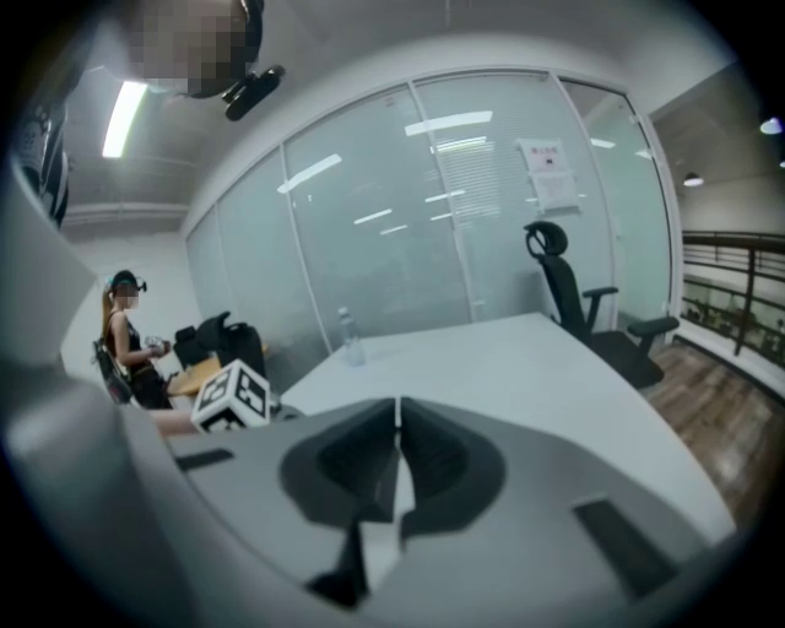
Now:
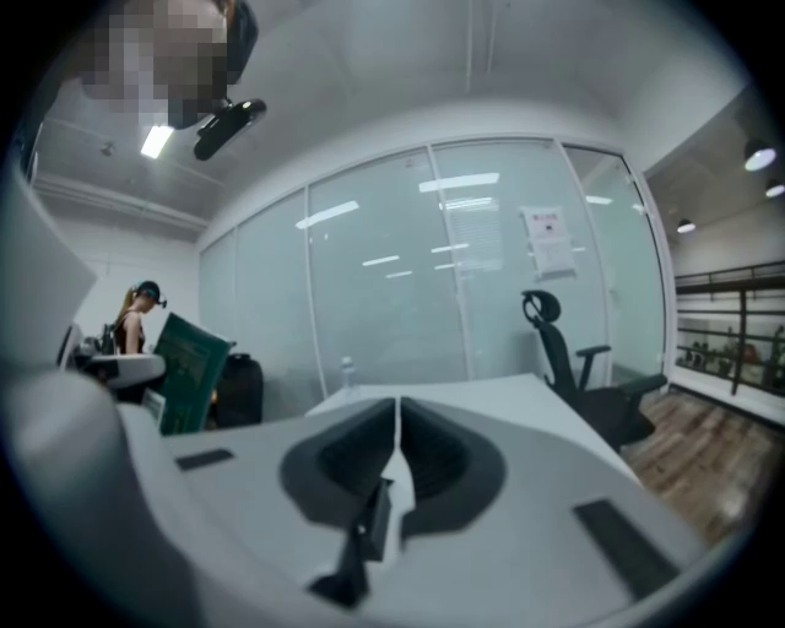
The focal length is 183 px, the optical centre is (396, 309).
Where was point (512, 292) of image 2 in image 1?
[513, 233]
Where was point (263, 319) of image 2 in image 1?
[258, 291]
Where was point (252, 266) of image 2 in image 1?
[238, 240]
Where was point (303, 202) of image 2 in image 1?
[280, 163]
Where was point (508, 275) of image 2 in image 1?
[508, 216]
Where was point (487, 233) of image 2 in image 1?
[483, 172]
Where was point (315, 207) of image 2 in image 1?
[294, 167]
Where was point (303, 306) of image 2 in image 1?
[296, 270]
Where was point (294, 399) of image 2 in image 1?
[302, 365]
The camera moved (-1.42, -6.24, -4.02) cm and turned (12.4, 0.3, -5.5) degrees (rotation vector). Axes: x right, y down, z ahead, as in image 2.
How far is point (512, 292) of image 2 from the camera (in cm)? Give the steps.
Same point in image 1: (513, 233)
Lens distortion: too large to triangulate
Estimated depth ≈ 102.9 cm
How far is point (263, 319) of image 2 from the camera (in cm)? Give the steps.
Same point in image 1: (258, 291)
Lens distortion: too large to triangulate
Estimated depth ≈ 150.3 cm
